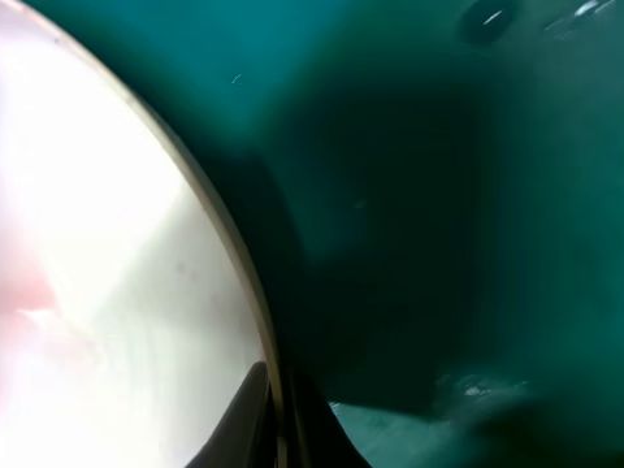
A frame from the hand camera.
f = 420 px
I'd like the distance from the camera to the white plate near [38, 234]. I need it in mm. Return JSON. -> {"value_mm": 105}
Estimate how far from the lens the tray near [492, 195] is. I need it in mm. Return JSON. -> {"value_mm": 82}
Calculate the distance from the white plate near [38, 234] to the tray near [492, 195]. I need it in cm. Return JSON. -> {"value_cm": 10.8}
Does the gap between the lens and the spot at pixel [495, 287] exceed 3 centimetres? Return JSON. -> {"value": true}
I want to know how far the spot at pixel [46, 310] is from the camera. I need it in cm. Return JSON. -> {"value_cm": 11.0}
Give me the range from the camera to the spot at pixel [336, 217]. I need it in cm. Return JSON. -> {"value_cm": 8.9}
